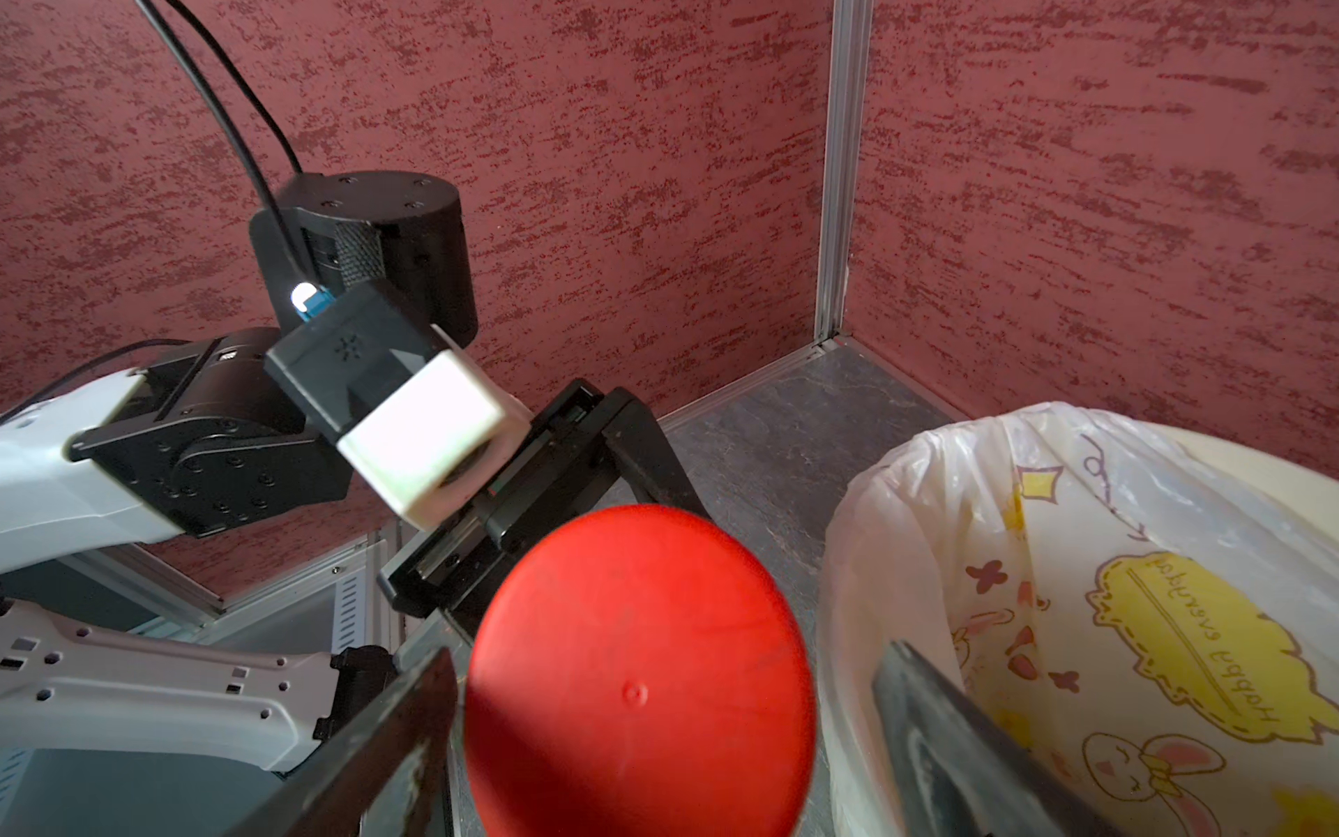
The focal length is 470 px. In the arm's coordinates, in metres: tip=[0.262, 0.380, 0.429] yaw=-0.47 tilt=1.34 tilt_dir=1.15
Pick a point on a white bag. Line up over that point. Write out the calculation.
White bag: at (905, 508)
Going straight down, the gripper lands at: (664, 678)
Error right in the image ≈ 0.104 m
Error up in the image ≈ 0.113 m
Image right, in the arm's axes = (cos(yaw), sin(yaw)) = (cos(-0.47), sin(-0.47)) = (0.892, -0.453)
Image up, in the arm's axes = (-sin(yaw), cos(yaw)) = (0.453, 0.892)
Move = error right * image right + error up * image up = 0.104 * (0.892, -0.453) + 0.113 * (0.453, 0.892) = (0.144, 0.054) m
Goal = tip + move = (0.262, 0.380) + (0.144, 0.054) = (0.406, 0.434) m
Length of the move = sqrt(0.144^2 + 0.054^2) = 0.154 m
Lined up before the move (within 0.02 m)? 0.154 >= 0.02, so no
